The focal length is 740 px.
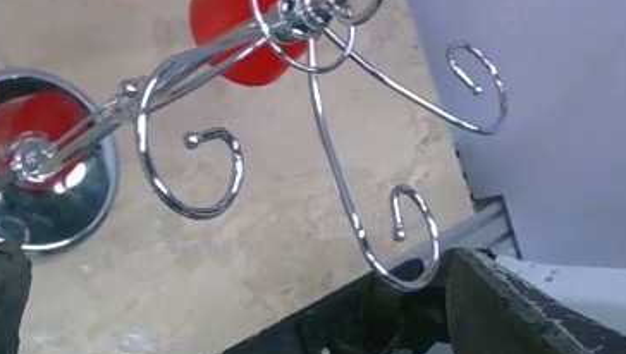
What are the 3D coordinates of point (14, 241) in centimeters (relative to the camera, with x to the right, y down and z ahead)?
(-21.2, 4.5, 51.7)

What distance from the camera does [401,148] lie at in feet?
2.849

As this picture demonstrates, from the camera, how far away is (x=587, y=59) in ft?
2.789

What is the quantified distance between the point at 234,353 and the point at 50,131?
0.250 m

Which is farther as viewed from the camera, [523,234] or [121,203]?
[523,234]

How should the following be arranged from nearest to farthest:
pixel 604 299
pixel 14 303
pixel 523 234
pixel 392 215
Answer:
pixel 14 303 < pixel 604 299 < pixel 392 215 < pixel 523 234

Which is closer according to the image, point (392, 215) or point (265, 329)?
point (265, 329)

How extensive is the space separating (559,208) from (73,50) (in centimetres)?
61.5

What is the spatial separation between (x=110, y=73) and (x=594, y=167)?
57.1cm

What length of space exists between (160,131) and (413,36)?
41.1cm

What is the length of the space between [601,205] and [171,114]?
1.733 feet

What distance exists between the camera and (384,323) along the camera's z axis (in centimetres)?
72.3

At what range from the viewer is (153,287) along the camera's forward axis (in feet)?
1.998

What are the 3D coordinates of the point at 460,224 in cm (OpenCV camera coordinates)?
(17.8, 5.6, 91.8)

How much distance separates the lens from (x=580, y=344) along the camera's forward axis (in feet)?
0.316

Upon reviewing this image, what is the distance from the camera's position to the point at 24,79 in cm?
54.4

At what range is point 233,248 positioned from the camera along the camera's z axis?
673 millimetres

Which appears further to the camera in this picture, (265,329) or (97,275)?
(265,329)

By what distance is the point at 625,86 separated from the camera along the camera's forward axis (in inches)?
32.68

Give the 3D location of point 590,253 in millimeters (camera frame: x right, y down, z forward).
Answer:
(334, 91, 912)

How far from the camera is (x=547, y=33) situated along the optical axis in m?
0.874

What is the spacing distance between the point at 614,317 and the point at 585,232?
0.363 meters

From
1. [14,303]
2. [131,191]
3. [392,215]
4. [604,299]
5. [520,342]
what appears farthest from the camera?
[392,215]
